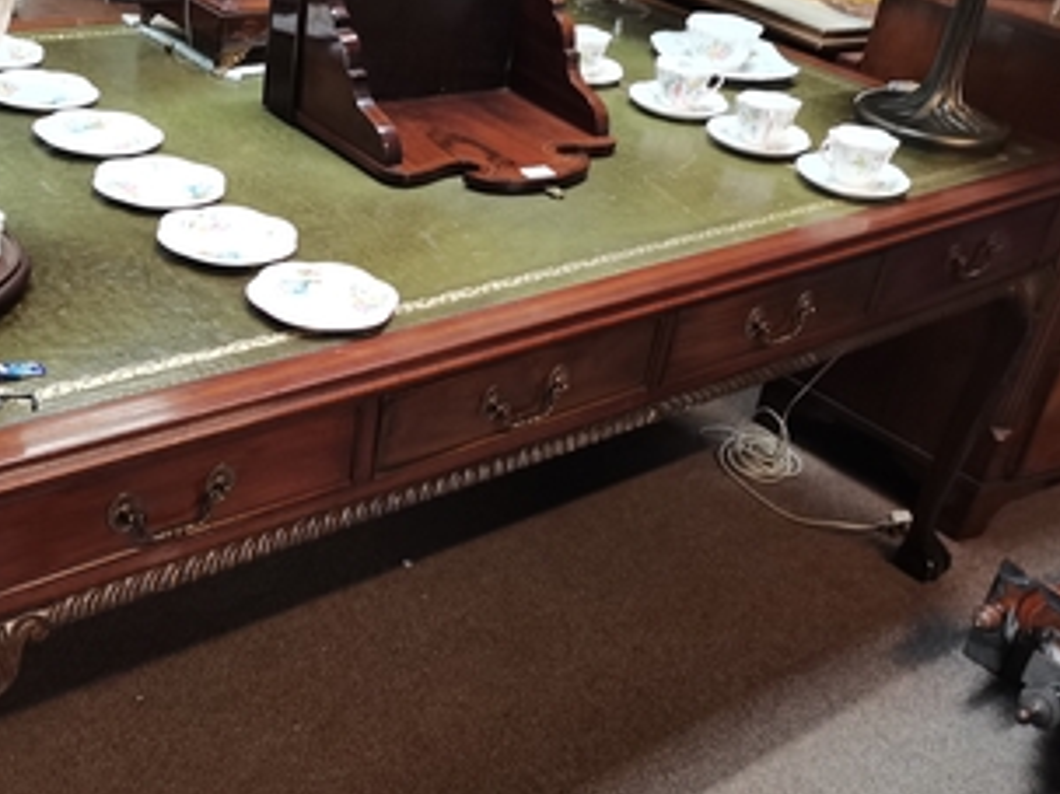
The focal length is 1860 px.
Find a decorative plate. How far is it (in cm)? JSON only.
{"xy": [323, 295], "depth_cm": 195.5}
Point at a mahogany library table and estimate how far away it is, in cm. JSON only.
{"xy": [239, 383], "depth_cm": 181.7}
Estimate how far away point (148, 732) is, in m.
2.646
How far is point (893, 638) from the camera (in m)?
3.053
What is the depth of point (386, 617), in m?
2.946
